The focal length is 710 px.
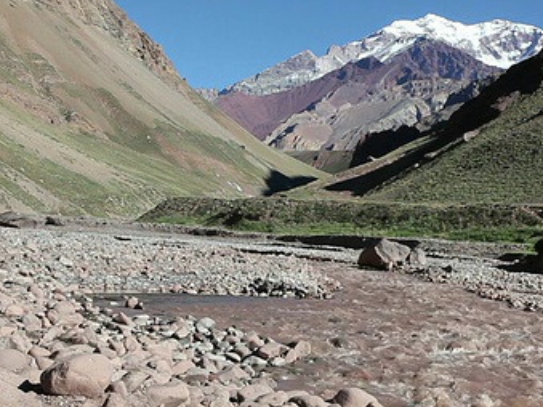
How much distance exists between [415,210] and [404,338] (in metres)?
49.1

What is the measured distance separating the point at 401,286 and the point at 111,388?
67.9 feet

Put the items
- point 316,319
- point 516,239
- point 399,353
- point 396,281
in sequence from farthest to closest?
point 516,239, point 396,281, point 316,319, point 399,353

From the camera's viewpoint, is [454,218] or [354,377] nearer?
[354,377]

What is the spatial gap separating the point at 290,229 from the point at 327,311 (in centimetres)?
4657

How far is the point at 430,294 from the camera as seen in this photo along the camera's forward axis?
25.2 metres

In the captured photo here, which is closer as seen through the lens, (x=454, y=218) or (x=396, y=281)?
(x=396, y=281)

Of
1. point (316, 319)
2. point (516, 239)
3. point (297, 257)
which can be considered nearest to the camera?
point (316, 319)

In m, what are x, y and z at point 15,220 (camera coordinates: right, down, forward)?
(-18.82, 1.32, 55.54)

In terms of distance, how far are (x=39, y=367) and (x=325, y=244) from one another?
156ft

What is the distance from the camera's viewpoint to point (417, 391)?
11.7 m

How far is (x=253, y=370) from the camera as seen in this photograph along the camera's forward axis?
1208 cm

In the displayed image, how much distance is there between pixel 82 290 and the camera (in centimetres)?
1934

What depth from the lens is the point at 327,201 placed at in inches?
2945

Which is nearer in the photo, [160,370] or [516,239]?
[160,370]

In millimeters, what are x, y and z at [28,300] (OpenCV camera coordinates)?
(-4734, 1918, 14596)

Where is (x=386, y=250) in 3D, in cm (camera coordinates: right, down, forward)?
(599, 245, 3650)

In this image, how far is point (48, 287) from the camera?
17.7 metres

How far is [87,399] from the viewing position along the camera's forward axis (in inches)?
317

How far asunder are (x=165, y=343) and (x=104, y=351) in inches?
71.3

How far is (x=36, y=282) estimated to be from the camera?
18.1 m

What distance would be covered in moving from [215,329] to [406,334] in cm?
489

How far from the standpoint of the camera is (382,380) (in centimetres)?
1242
